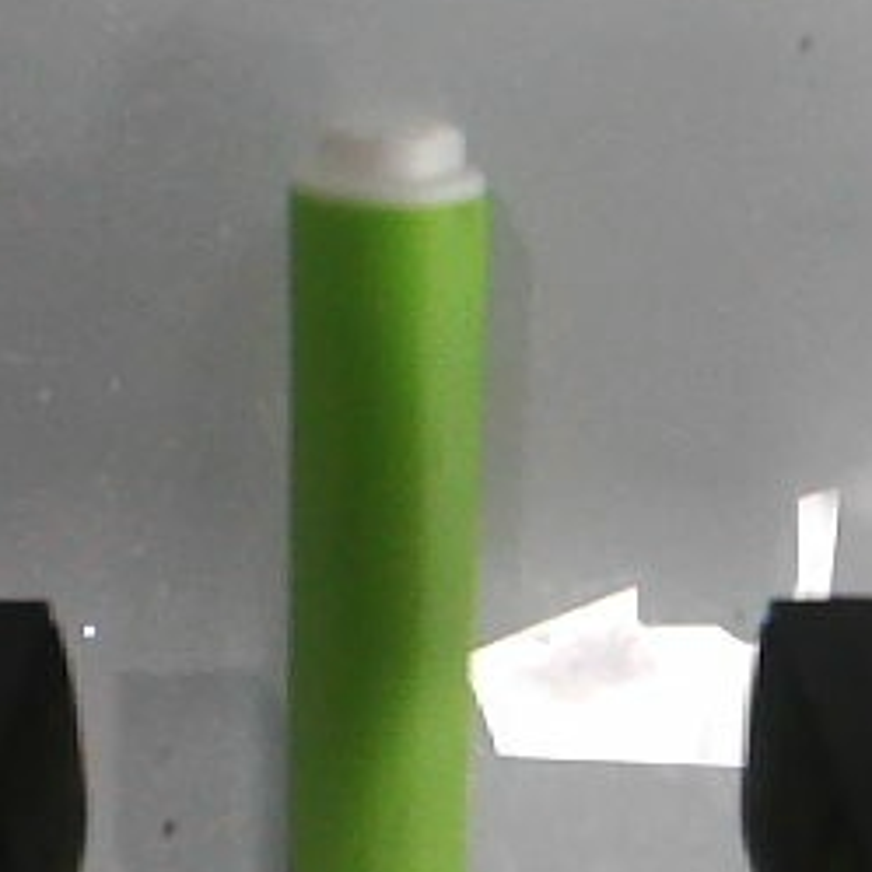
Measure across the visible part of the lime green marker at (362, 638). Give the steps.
Real size ≈ 1.6 cm
Endpoints: (290, 638), (476, 639)
Size in the image = √((476 - 290)² + (639 - 638)²) = 186 px
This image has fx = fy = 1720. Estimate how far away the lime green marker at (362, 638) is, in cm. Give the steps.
Distance from the camera = focal length · real size / size in the image = 1720 · 1.6 / 186 = 14.8 cm
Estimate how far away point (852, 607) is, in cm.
10.8
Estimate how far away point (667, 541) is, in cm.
15.1
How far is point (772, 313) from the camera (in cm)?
14.8
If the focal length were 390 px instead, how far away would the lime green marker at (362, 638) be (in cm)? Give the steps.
Distance from the camera = focal length · real size / size in the image = 390 · 1.6 / 186 = 3.4 cm
